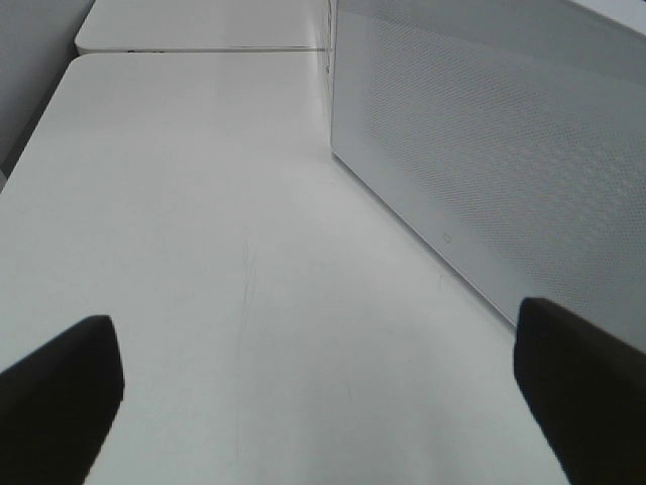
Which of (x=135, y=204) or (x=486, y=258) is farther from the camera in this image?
(x=135, y=204)

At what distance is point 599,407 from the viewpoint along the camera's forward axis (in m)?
0.09

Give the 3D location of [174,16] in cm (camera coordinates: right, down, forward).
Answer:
(-22.3, -30.9, 76.2)

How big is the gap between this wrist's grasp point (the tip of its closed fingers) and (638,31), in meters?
0.22

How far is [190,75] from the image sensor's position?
25.73 inches

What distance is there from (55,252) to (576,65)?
0.44m

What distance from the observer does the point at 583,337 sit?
0.10m

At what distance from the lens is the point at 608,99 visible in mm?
257

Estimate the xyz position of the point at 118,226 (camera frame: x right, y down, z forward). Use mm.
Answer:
(-193, 6, 478)

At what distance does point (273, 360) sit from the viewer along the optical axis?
1.262 ft

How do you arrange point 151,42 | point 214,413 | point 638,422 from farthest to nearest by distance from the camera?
point 151,42 → point 214,413 → point 638,422

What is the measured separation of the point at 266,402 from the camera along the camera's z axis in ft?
1.19

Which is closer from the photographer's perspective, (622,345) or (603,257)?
(622,345)

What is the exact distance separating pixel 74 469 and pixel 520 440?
324mm

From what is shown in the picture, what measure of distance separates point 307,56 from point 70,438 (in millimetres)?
644

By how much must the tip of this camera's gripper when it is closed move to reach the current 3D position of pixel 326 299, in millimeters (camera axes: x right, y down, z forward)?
(5, 35, 300)

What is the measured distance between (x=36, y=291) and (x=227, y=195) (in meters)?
0.19

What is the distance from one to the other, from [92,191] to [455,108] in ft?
1.21

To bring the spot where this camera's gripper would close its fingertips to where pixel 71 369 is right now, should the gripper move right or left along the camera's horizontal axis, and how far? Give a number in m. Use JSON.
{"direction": "left", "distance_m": 0.049}

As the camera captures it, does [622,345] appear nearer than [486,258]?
Yes

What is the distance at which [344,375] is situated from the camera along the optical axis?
14.81 inches

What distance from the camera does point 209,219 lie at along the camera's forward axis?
1.586ft

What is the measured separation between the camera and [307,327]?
1.323 ft

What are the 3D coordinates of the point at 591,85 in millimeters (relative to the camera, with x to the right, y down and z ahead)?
(141, -70, 261)

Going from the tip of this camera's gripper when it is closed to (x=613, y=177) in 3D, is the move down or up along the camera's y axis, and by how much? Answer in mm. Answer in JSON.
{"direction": "up", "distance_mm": 55}

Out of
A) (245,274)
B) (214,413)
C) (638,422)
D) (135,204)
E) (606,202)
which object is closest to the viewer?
(638,422)
